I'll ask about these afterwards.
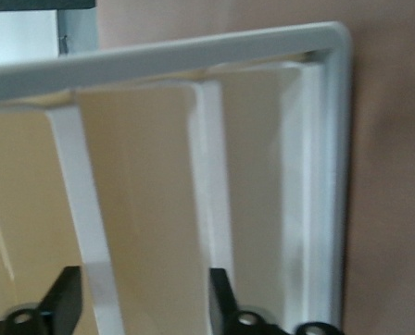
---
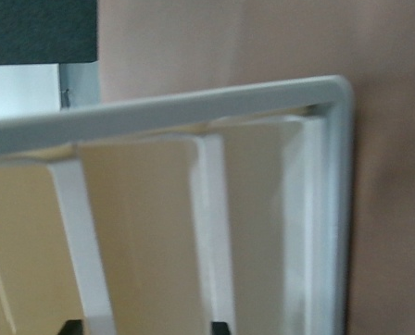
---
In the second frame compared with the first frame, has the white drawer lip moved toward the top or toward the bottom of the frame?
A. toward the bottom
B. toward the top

A. toward the bottom

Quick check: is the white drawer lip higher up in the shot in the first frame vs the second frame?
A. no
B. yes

B. yes

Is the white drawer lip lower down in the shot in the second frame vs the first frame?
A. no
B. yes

B. yes

